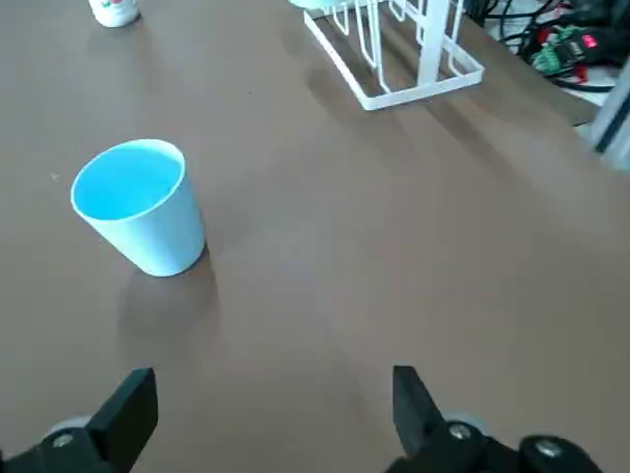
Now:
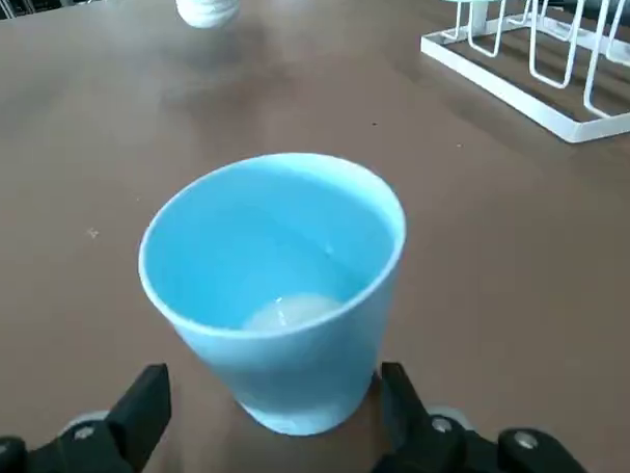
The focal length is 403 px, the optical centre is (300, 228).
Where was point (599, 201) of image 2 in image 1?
[362, 151]
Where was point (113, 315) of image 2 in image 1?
[69, 225]
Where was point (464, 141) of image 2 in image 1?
[303, 107]
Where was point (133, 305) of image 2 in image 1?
[81, 219]
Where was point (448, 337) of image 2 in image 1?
[249, 230]
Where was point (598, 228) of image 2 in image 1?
[352, 168]
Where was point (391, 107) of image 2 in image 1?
[265, 77]
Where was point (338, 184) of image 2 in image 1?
[169, 154]
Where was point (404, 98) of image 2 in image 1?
[276, 68]
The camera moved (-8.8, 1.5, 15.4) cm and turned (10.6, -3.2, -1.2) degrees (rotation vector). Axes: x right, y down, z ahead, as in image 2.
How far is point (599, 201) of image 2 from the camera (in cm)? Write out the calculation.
Same point in image 1: (362, 151)
Lens distortion: small
Without the rotation = (362, 151) rotated by (-10.6, 3.2, 1.2) degrees = (385, 228)
Parallax in x = 385 - 599 = -214 px
Pixels from centre = 385 - 300 = 85 px
Depth = (focal length * move right - pixels from centre * move ahead) / parallax = (403 * (-8.8) - 85 * 15.4) / (-214) = (-3546.4 - 1309) / (-214) = -4855.4 / (-214) = 22.7 cm
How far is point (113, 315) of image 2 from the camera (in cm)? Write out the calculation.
Same point in image 1: (69, 225)
Lens distortion: small
Without the rotation = (69, 225) rotated by (-10.6, 3.2, 1.2) degrees = (94, 295)
Parallax in y = 295 - 315 = -20 px
Pixels from centre = 295 - 228 = 67 px
Depth = (focal length * move down - pixels from centre * move ahead) / parallax = (403 * 1.5 - 67 * 15.4) / (-20) = (604.5 - 1031.8) / (-20) = -427.3 / (-20) = 21.4 cm
